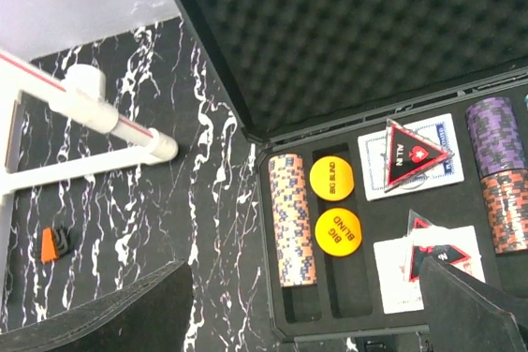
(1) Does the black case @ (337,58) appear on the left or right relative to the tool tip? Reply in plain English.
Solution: Right for the black case.
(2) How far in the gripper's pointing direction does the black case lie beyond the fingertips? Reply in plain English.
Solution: Around 29.1 cm to go.
